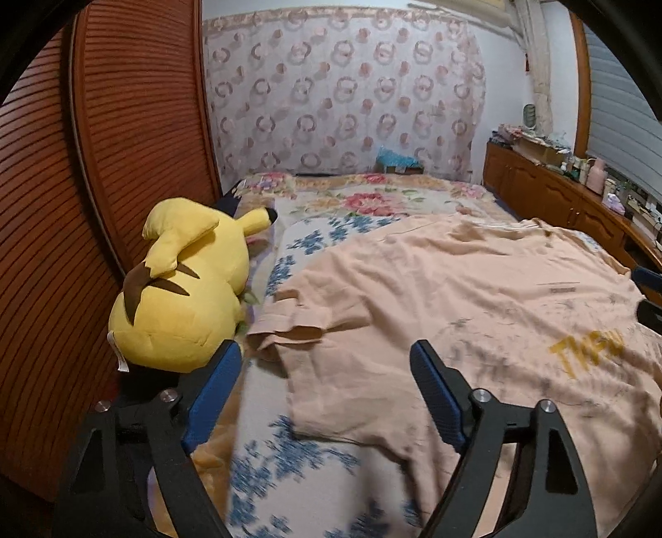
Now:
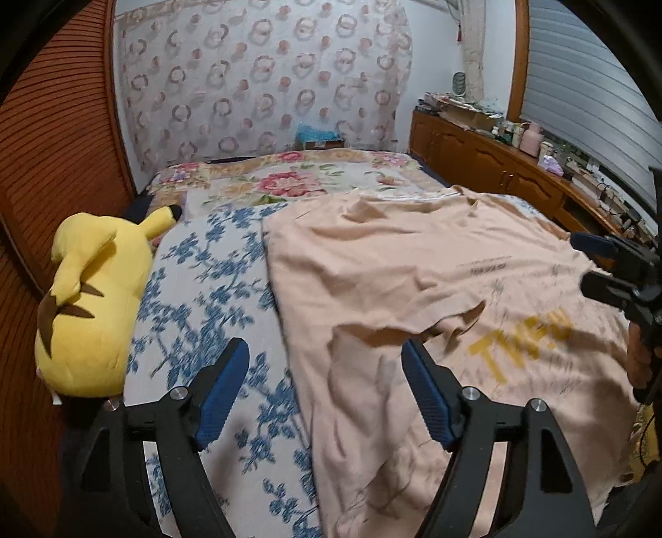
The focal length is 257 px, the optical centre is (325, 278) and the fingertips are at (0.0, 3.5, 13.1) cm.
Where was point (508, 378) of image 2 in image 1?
[576, 375]
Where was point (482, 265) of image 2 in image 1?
[558, 286]
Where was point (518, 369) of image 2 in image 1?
[583, 370]
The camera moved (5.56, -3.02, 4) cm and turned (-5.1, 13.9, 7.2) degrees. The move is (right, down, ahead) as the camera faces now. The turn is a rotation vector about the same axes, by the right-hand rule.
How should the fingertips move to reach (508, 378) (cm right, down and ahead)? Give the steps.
Same point in image 1: (576, 375)
Lens distortion: significant, but it mostly cancels in the depth
Without the rotation = (576, 375) rotated by (5.1, -13.9, -7.2) degrees = (479, 313)
Shift in y = 313 - 378 = -65 px
Pixels from centre = 313 - 278 = 35 px
Depth = (focal length · move down - pixels from centre · move ahead) / shift = (257 · (-3.02) - 35 · 4) / (-65) = (-776.14 - 140) / (-65) = -916.14 / (-65) = 14.1 cm
Right of the camera ≈ 13.3 cm
Down from the camera ≈ 7.3 cm
From the fingertips = (right, down, depth) - fingertips = (13.3, 7.3, 14.1) - (0.0, 3.5, 13.1) = (13.3, 3.8, 1.0) cm
Is that point where the fingertips would close? no
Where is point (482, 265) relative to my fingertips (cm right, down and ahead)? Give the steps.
Same point in image 1: (558, 286)
Lens distortion: too large to triangulate
Depth by eye ≈ 24.1 cm
Right of the camera ≈ 17.1 cm
Down from the camera ≈ -1.4 cm
From the fingertips = (right, down, depth) - fingertips = (17.1, -1.4, 24.1) - (0.0, 3.5, 13.1) = (17.1, -4.9, 11.0) cm
Is that point where the fingertips would close? no
